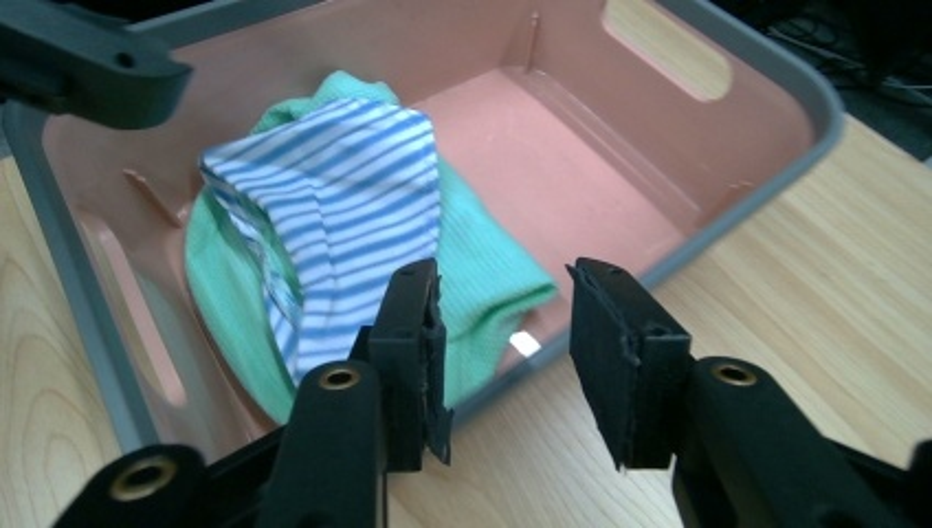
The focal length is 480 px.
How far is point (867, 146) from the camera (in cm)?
30.7
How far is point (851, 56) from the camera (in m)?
1.441
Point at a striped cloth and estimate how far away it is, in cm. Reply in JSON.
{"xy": [322, 183], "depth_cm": 22.7}
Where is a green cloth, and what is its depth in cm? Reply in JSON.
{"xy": [495, 284], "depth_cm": 20.5}
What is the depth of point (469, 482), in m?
0.192
